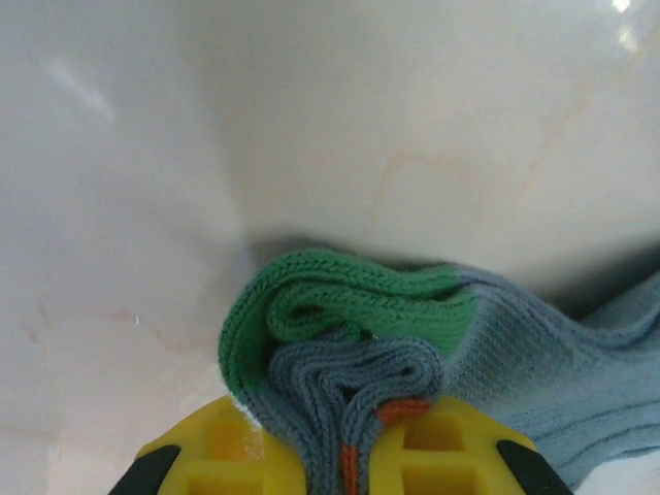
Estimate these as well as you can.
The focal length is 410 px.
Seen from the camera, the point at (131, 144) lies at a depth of 0.050 m.
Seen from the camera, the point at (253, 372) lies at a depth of 0.073 m.
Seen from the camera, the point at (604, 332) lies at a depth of 0.081 m.
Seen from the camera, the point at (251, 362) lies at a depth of 0.072 m.
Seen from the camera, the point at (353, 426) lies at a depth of 0.069 m.
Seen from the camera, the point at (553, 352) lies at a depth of 0.082 m.
